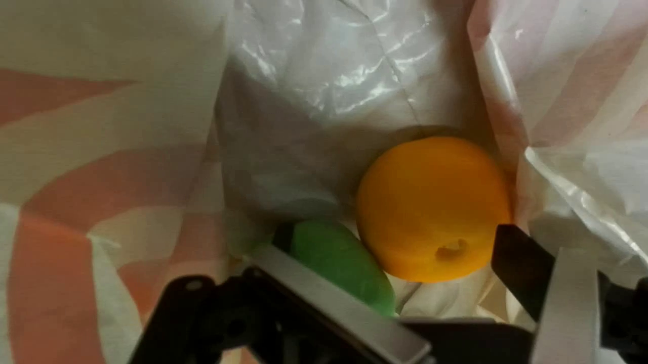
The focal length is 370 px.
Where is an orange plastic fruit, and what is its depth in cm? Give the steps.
Location: (430, 202)
Opposite edges: (357, 224), (508, 196)
Size in the image = √((508 - 357)² + (224 - 196)²) = 154 px
Physical size ≈ 7.2 cm
Depth = focal length · physical size / size in the image = 370 · 7.2 / 154 = 17.3 cm
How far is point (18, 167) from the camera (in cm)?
14.1
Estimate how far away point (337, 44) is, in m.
0.150
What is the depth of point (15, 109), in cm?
12.9
